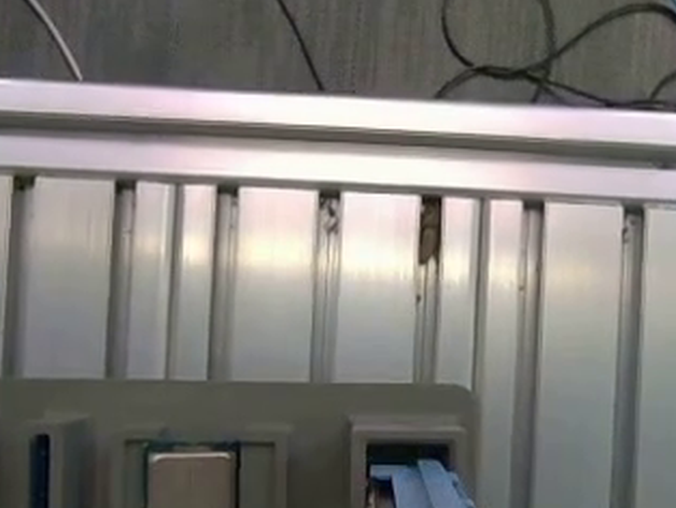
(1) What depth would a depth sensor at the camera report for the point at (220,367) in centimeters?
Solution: The camera is 33.3 cm from the point at (220,367).
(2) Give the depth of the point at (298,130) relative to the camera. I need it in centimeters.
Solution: It's 34.3 cm away.
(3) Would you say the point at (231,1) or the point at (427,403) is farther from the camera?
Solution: The point at (231,1) is the more distant one.
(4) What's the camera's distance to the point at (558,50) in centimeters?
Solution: Approximately 121.4 cm.
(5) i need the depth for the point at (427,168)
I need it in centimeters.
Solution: 34.0 cm from the camera.
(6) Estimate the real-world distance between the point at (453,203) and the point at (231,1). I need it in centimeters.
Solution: Roughly 97.9 cm in a straight line.
